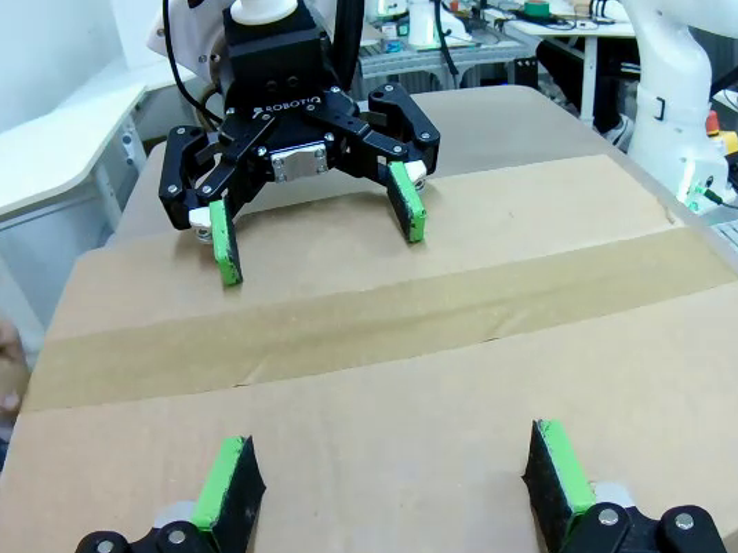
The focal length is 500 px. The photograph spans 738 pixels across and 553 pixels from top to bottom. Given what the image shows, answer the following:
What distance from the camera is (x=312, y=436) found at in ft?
0.513

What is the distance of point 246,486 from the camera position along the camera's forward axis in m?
0.123

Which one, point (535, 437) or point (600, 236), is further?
point (600, 236)

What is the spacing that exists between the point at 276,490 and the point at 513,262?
13.9 cm

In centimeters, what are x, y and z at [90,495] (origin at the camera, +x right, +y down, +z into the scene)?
(-9.5, 7.4, 14.0)

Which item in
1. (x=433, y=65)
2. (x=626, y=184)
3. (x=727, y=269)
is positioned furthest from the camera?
(x=433, y=65)

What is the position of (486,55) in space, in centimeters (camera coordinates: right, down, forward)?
(39.3, -73.5, 153.0)

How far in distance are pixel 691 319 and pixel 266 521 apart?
178 millimetres

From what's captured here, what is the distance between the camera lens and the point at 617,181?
0.269 metres

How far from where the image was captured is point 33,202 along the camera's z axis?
64.7 cm

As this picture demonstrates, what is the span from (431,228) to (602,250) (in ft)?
0.283

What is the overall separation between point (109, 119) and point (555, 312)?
0.966 meters

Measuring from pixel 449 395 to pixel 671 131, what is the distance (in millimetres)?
627

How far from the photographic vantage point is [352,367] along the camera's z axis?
0.179 m

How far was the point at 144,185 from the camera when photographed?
1.922 feet

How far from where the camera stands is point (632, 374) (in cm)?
16.1

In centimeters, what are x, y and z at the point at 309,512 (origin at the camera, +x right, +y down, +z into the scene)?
(-1.7, 6.9, 13.4)

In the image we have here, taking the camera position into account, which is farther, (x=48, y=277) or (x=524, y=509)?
(x=48, y=277)

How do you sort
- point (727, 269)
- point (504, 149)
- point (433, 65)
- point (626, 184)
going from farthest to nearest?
point (433, 65)
point (504, 149)
point (626, 184)
point (727, 269)

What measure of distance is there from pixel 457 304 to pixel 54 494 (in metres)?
0.171

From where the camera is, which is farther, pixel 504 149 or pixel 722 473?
pixel 504 149

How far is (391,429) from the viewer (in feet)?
0.510

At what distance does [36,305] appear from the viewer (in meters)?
1.477
